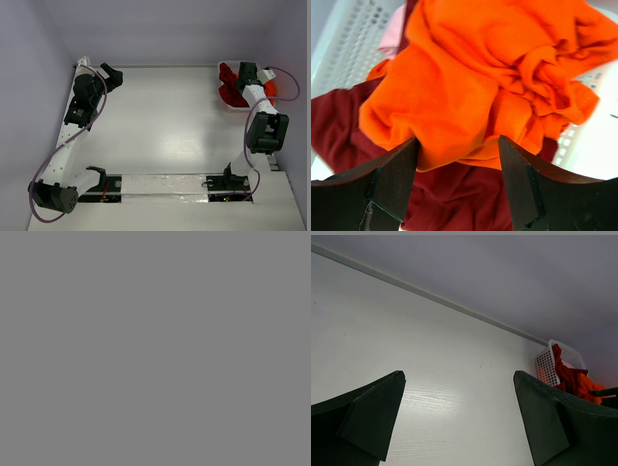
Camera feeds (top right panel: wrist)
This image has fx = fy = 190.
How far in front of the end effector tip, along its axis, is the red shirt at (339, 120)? 6.7 cm
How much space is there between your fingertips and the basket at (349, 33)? 25.0 cm
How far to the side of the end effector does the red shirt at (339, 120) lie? left by 15.1 cm
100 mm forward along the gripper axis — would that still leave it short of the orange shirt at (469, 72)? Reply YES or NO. NO
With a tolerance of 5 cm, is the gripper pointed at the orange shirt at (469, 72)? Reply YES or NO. YES
